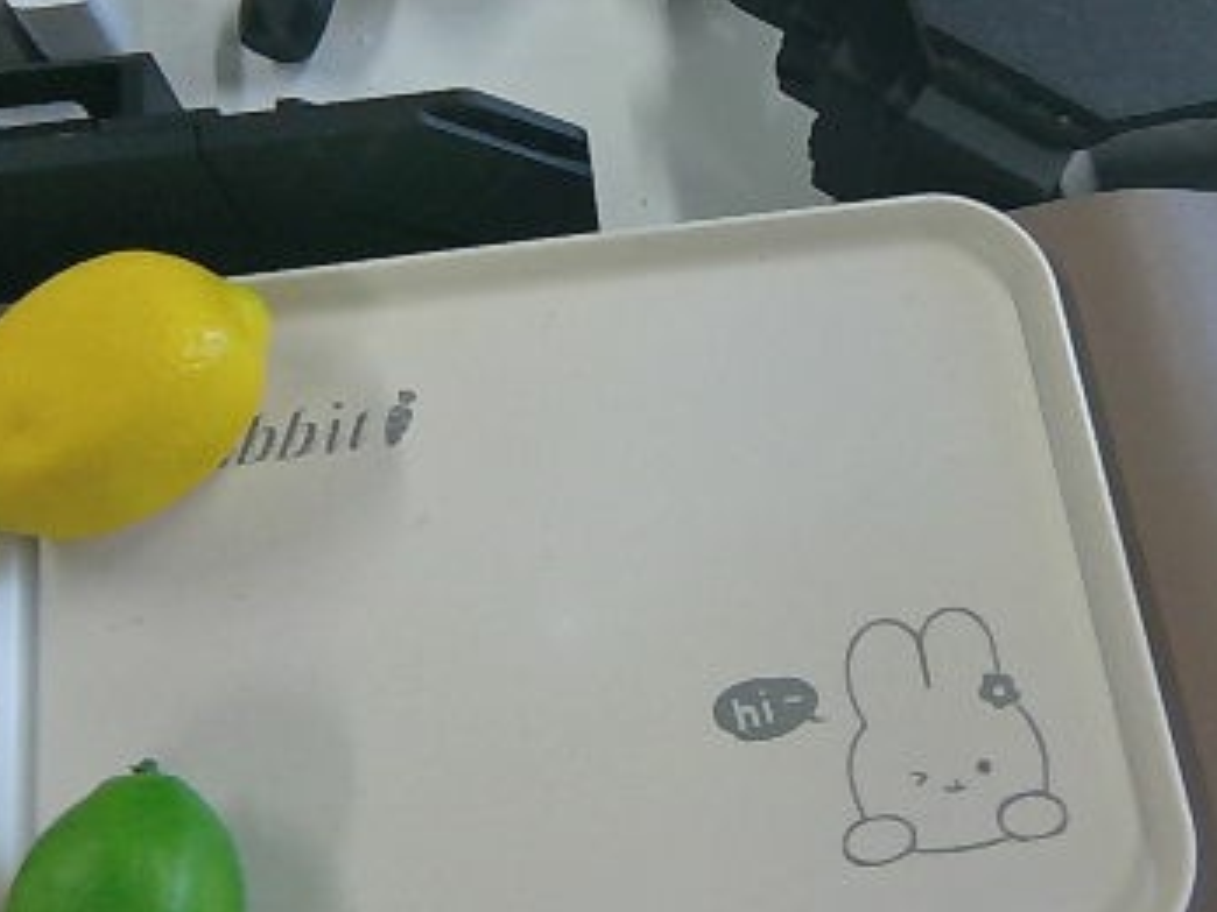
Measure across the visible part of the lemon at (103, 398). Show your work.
True size ≈ 7.2 cm
Edges: (103, 256), (103, 532)
Size in pixels = 532 - 256 = 276 px
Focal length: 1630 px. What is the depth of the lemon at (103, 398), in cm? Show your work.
Depth = focal length * true size / size in pixels = 1630 * 7.2 / 276 = 42.5 cm
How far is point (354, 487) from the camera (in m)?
0.458
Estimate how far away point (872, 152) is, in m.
0.539
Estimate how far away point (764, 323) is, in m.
0.482
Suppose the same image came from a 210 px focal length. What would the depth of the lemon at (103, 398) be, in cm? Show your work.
Depth = focal length * true size / size in pixels = 210 * 7.2 / 276 = 5.5 cm
